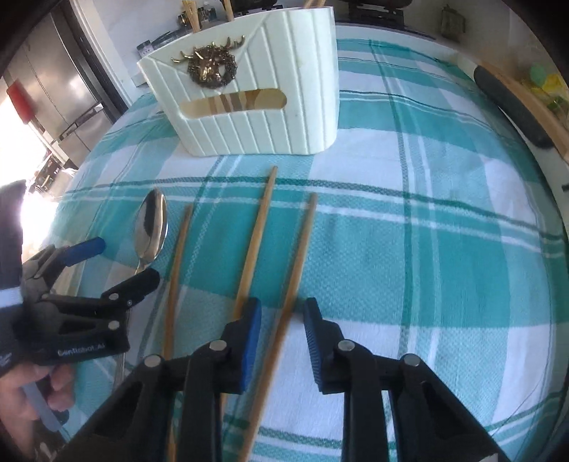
the chopstick near <300, 256> distance from viewpoint (centimeters)	14
the surface at <281, 301> observed depth (centimeters)	13
lens-to-surface at <382, 278> distance (centimeters)	12
the surface at <388, 141>–the chopstick near <300, 256> distance (centimeters)	14
